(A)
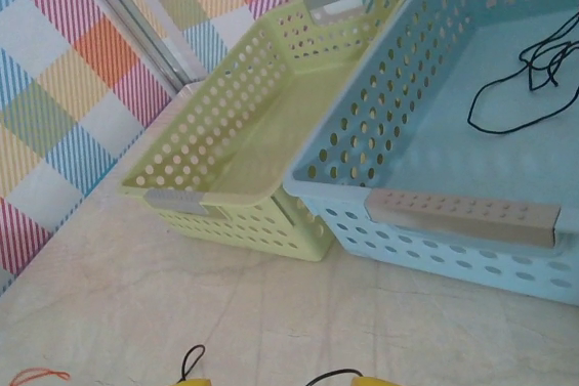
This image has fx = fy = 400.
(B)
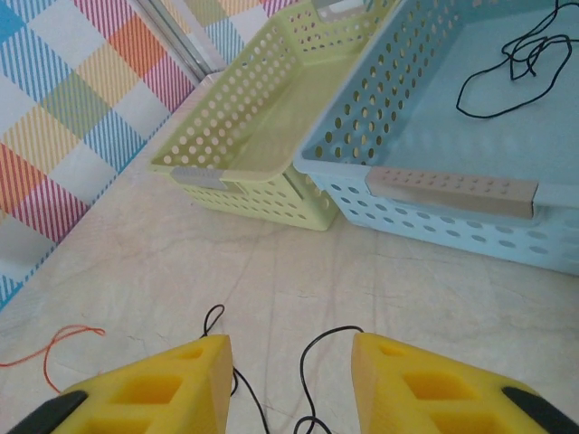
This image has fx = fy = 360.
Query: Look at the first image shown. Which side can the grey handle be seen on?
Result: Right
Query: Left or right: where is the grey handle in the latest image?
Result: Right
